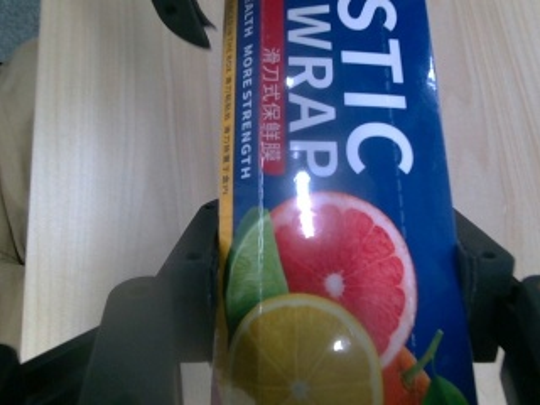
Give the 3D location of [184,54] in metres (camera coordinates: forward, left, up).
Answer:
(0.230, 0.052, 0.092)

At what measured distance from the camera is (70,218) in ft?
0.692

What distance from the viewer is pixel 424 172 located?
0.066 meters

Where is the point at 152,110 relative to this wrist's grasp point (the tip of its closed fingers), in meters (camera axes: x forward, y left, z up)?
(0.111, 0.085, 0.061)

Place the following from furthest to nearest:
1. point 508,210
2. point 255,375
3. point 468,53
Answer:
point 468,53
point 508,210
point 255,375

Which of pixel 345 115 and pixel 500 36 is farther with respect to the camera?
pixel 500 36

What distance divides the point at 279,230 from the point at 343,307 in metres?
0.017

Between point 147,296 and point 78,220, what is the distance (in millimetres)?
169

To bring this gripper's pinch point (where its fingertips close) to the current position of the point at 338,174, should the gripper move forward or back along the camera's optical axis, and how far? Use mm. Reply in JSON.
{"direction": "back", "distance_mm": 48}

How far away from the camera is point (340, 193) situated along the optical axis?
0.064 m

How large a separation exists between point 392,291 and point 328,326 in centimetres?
1.3

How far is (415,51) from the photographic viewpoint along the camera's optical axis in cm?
7.2

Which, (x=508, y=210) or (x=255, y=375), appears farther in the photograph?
(x=508, y=210)

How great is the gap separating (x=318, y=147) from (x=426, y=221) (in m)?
0.024

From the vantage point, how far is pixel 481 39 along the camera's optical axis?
0.215m

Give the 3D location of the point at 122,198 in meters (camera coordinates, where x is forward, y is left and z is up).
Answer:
(0.211, 0.083, 0.002)

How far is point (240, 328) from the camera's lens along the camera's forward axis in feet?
0.206

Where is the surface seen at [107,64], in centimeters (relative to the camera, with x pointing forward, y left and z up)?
(23.3, 10.1, 8.6)

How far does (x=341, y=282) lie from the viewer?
6.1 centimetres

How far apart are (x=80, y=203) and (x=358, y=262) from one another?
0.194m

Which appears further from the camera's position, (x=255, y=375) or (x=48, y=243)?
(x=48, y=243)

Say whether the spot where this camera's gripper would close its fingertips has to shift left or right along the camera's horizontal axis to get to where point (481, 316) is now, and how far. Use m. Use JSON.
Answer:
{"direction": "right", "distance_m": 0.025}

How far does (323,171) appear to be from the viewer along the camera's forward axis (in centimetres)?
6.4

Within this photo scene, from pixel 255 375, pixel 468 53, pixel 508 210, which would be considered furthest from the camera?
pixel 468 53

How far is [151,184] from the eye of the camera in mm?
212

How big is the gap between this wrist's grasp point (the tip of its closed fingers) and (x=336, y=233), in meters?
0.049

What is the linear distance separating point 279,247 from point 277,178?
0.47 inches
